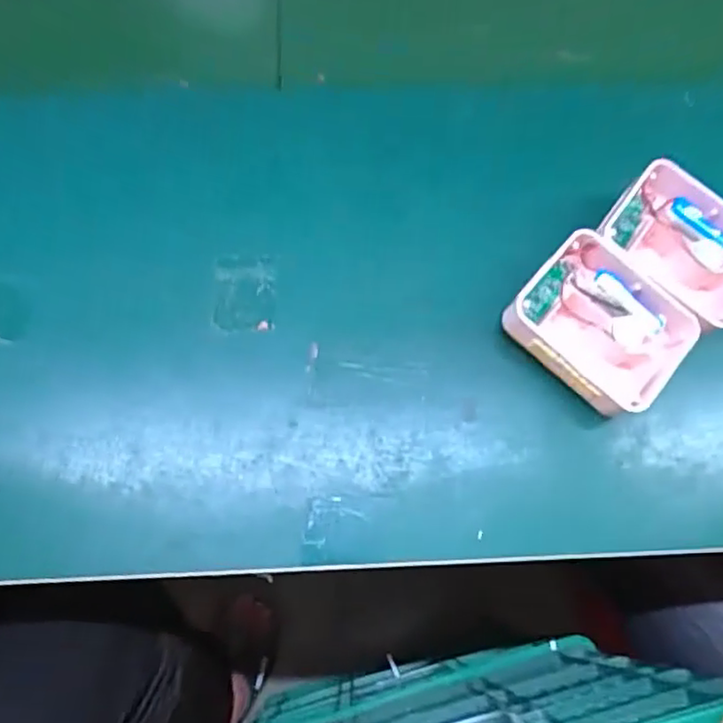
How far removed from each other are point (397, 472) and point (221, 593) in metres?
0.743

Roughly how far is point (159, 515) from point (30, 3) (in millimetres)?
562

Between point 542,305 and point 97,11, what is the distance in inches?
21.73

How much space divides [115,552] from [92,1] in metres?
0.563

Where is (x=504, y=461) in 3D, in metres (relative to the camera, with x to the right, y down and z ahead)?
(0.115, 0.080, 0.499)

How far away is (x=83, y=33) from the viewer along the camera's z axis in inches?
25.88

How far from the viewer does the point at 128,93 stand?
0.656 m

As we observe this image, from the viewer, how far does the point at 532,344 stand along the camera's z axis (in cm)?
49.0

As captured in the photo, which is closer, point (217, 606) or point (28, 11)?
point (28, 11)

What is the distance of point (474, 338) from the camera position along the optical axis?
1.716ft

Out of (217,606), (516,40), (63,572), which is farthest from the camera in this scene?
(217,606)

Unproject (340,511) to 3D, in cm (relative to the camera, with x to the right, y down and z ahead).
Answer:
(-1.6, 11.7, 48.7)

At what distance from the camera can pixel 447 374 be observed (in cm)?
51.8

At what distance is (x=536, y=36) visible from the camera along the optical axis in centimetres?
61.0

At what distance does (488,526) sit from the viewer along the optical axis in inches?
18.86

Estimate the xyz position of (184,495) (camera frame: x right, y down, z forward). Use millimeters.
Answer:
(-138, 105, 493)

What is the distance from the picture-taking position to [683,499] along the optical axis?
49.1 centimetres

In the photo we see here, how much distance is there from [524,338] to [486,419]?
0.072m

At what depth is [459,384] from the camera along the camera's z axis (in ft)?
1.693

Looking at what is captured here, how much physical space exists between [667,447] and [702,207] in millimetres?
202

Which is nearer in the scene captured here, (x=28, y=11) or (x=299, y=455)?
(x=299, y=455)

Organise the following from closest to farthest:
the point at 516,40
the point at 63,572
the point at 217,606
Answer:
the point at 63,572 < the point at 516,40 < the point at 217,606

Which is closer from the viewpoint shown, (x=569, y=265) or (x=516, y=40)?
(x=569, y=265)
